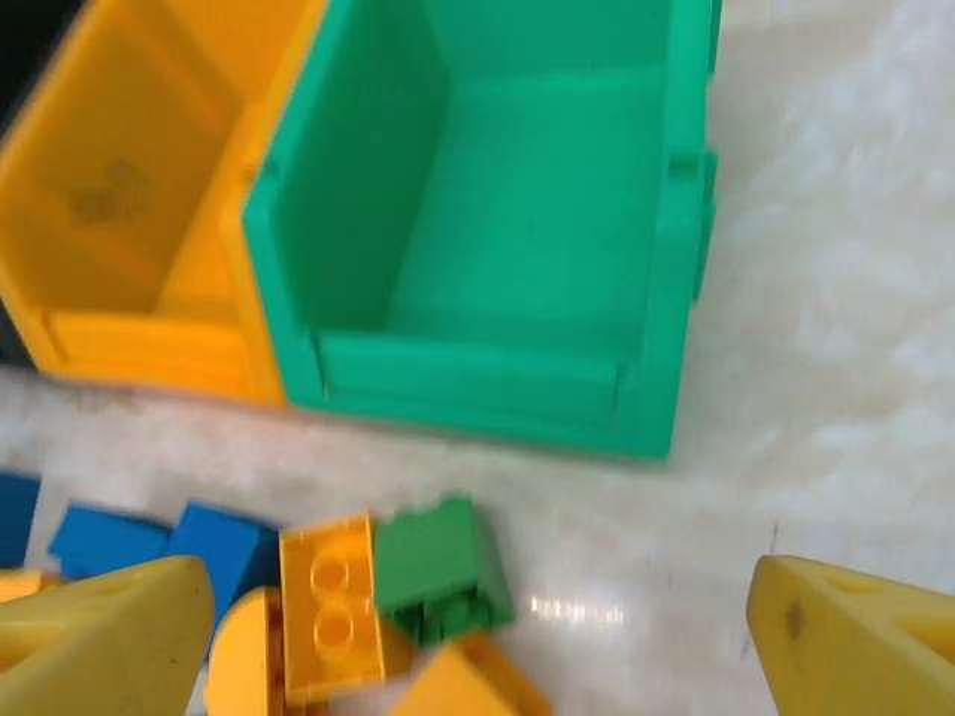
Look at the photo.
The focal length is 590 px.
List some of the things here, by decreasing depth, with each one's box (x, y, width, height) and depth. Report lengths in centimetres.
- orange plastic bin: [0, 0, 325, 404], 25.1 cm
- blue toy block: [0, 470, 40, 100], 24.5 cm
- green plastic bin: [245, 0, 474, 456], 23.7 cm
- blue toy block: [49, 503, 123, 77], 19.7 cm
- blue toy block: [169, 503, 112, 126], 18.0 cm
- orange toy block: [281, 515, 134, 189], 17.1 cm
- orange toy block: [204, 588, 124, 128], 16.4 cm
- green toy block: [375, 495, 140, 151], 16.2 cm
- orange toy block: [389, 631, 163, 85], 14.6 cm

